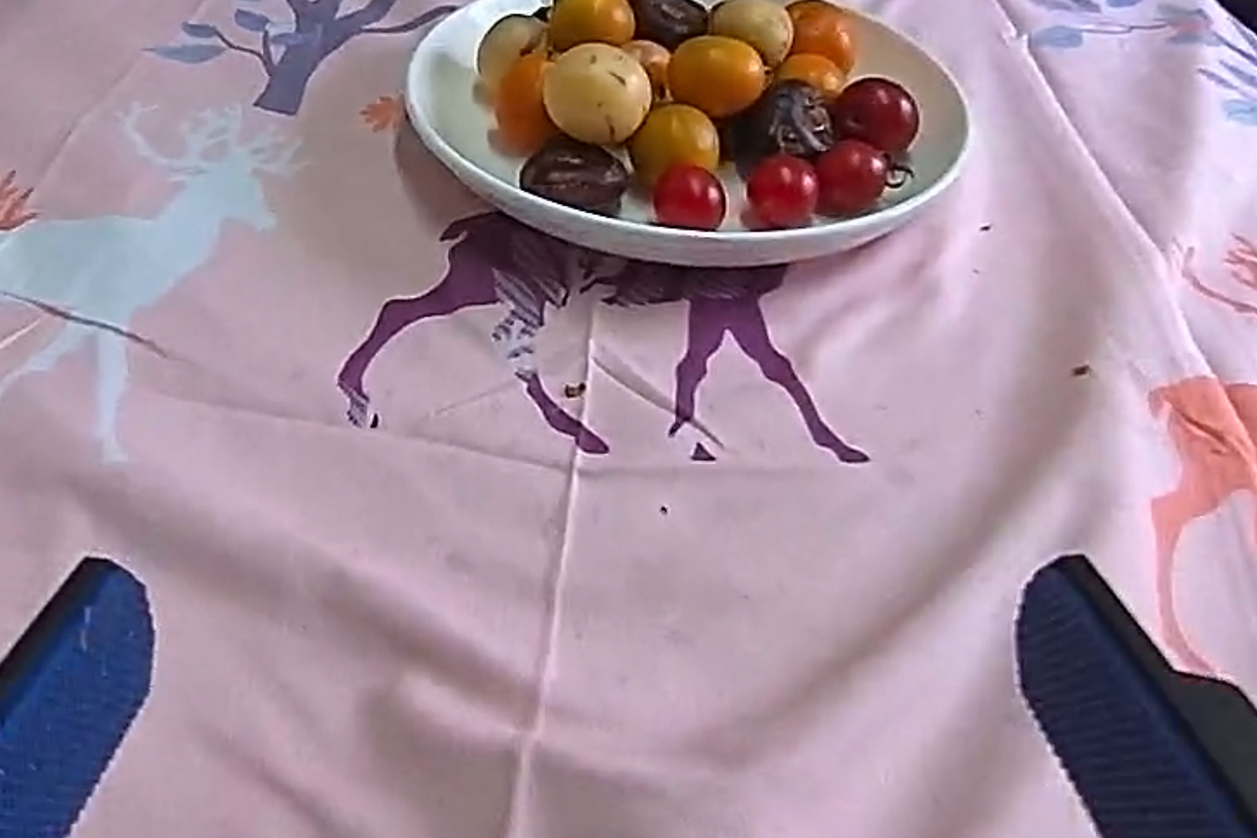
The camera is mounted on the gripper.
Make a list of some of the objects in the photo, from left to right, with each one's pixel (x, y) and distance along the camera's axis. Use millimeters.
orange cherry tomato: [523, 125]; 456 mm
brown dried date: [565, 172]; 415 mm
beige round fruit: [596, 94]; 414 mm
red cherry tomato: [684, 196]; 406 mm
orange cherry tomato: [717, 75]; 438 mm
red cherry tomato: [783, 191]; 418 mm
red cherry tomato: [852, 175]; 428 mm
red cherry tomato: [878, 113]; 456 mm

